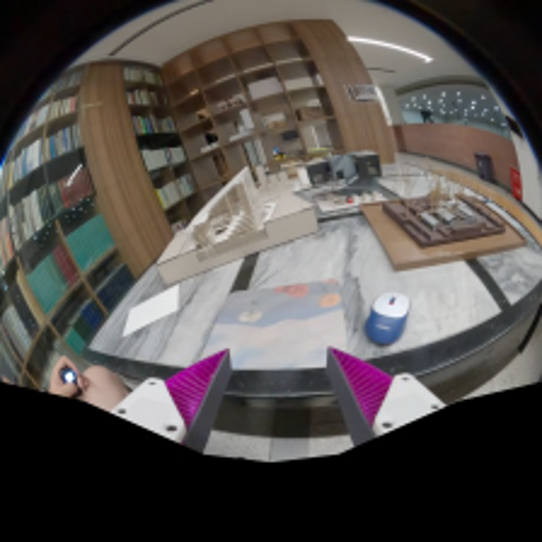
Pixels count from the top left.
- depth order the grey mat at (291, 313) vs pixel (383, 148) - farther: Pixel (383, 148)
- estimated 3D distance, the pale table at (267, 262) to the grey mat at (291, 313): 228 mm
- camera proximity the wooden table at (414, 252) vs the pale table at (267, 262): The wooden table
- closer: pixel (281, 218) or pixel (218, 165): Pixel (281, 218)
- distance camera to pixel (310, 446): 470 mm
